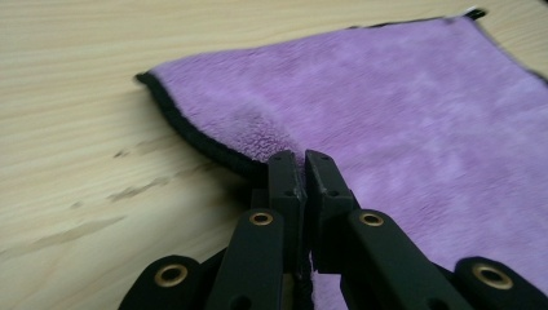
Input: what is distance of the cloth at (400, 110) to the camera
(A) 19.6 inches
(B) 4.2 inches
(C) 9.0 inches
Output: C
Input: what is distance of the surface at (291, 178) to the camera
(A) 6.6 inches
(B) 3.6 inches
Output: B
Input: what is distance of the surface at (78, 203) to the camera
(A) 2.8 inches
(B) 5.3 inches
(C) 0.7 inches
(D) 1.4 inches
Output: B
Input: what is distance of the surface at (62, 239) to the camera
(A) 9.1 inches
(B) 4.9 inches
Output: B
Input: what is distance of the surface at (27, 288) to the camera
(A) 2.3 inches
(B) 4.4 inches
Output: B
